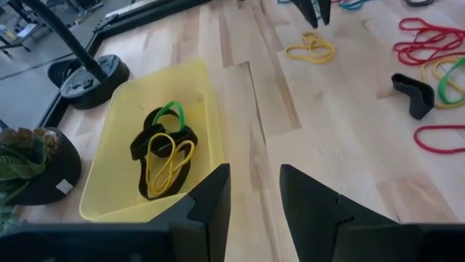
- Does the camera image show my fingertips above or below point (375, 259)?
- above
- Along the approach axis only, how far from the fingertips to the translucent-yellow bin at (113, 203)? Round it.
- 10 centimeters
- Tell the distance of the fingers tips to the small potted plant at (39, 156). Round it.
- 27 centimeters
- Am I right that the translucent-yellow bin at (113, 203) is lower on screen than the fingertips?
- yes
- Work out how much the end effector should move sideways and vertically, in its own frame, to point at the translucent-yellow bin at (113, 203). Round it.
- 13 centimeters left, 9 centimeters down
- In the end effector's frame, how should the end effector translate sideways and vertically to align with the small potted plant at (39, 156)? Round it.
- 23 centimeters left, 6 centimeters down
